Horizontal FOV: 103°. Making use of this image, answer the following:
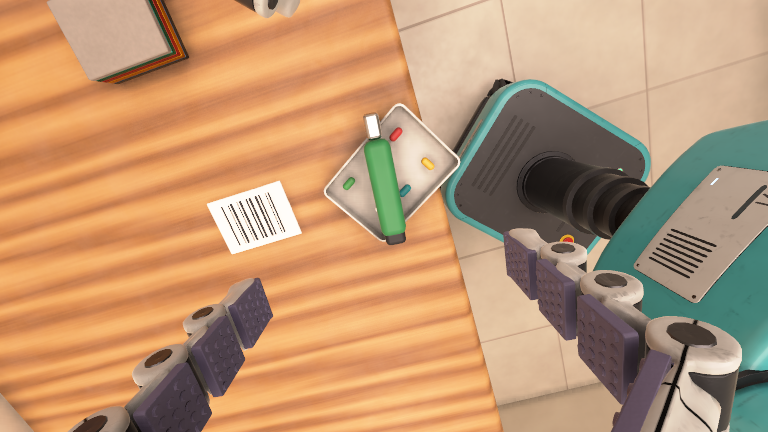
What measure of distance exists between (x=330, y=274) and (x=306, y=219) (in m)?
0.091

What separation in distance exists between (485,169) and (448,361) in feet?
2.053

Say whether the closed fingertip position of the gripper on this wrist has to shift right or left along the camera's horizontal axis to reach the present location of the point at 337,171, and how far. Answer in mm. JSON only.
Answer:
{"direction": "left", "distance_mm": 62}

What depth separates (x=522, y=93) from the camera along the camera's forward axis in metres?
0.883

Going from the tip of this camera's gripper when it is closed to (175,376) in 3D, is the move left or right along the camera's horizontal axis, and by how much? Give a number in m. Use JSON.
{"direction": "left", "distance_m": 0.061}

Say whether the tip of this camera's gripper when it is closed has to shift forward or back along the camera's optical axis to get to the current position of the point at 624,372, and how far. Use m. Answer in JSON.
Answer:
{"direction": "back", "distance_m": 0.073}

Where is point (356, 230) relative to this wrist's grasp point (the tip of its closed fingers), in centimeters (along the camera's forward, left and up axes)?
(28.7, 3.9, 0.8)

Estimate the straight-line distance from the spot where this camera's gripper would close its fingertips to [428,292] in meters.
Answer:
0.336

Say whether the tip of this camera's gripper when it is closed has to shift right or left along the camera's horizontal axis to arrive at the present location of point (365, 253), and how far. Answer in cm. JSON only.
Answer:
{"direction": "left", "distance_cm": 2.6}

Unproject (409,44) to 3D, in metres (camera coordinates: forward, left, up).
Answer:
(1.059, -0.089, 0.596)

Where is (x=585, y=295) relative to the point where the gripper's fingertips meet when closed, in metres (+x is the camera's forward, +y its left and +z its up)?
(-0.060, -0.058, 0.006)

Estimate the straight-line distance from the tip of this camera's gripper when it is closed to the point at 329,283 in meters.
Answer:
0.331

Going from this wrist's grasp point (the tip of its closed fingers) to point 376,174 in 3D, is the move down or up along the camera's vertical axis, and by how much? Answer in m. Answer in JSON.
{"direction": "up", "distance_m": 0.077}

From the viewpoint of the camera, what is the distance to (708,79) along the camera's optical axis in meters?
1.090

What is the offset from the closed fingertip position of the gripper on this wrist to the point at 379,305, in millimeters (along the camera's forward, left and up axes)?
(324, 6, -110)

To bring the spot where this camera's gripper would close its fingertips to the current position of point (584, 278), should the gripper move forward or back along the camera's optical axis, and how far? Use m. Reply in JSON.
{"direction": "back", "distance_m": 0.054}

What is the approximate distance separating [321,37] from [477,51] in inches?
34.93

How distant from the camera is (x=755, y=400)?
0.986ft

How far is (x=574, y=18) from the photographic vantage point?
103.5 cm

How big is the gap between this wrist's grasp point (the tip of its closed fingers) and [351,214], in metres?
0.263
